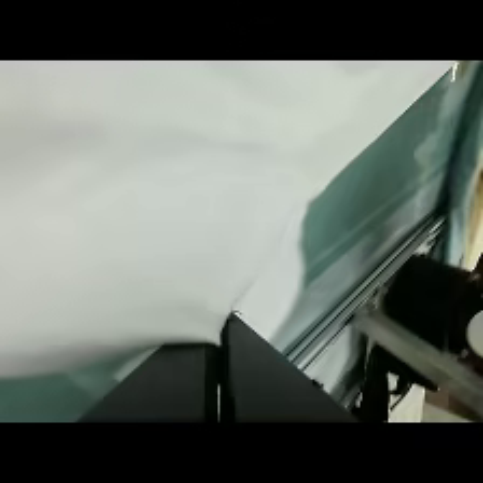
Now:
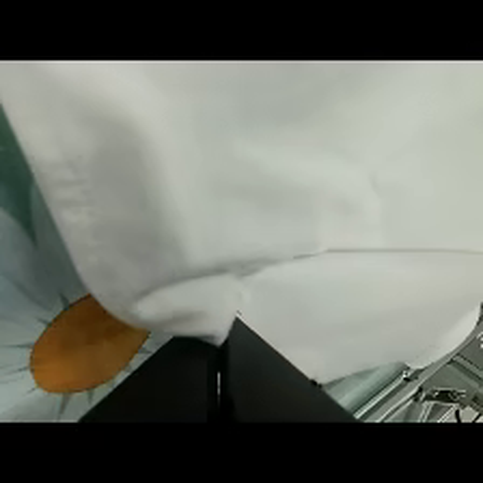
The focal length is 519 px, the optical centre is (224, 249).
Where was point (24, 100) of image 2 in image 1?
out of view
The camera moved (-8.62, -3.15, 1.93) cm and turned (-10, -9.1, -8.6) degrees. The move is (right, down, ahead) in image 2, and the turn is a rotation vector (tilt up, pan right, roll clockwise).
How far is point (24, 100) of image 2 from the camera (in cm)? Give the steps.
Match in image 1: out of view, so can't triangulate
Depth ≈ 10.6 cm
